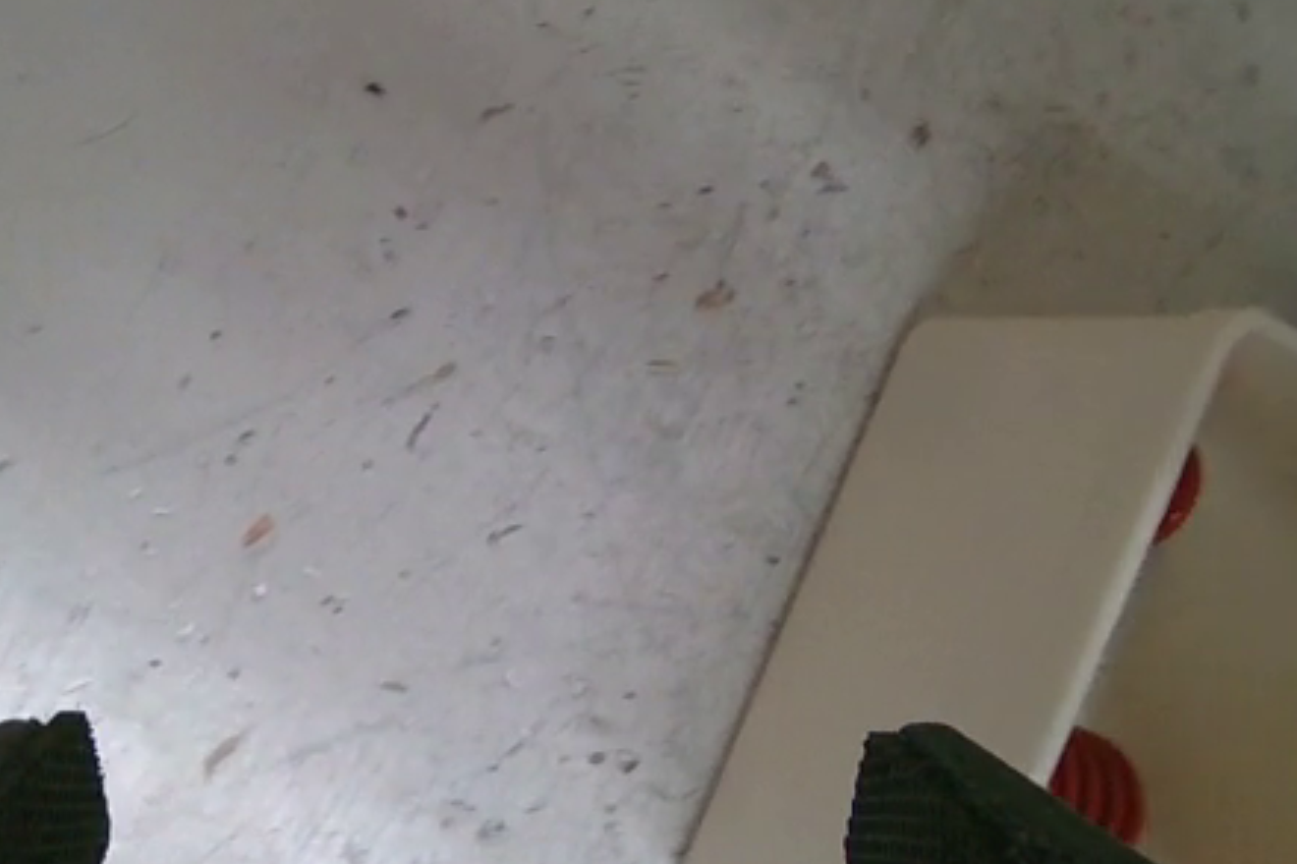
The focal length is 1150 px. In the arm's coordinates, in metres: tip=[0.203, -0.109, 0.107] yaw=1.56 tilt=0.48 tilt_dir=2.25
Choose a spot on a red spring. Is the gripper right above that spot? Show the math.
Red spring: pixel (1095, 777)
Spot straight below the gripper: (263, 503)
Error right in the image ≈ 0.157 m
Error up in the image ≈ -0.065 m
Image right, in the arm's axes = (cos(yaw), sin(yaw)) = (cos(1.56), sin(1.56)) = (0.011, 1.000)
Image up, in the arm's axes = (-sin(yaw), cos(yaw)) = (-1.000, 0.011)
Move = error right × image right + error up × image up = 0.157 × (0.011, 1.000) + (-0.065) × (-1.000, 0.011) = (0.067, 0.156) m
New position = tip + move = (0.203, -0.109) + (0.067, 0.156) = (0.270, 0.047) m
Length of the move = √(0.067² + 0.156²) = 0.170 m
Lined up (within 0.02 m)? 0.170 ≥ 0.02, so no
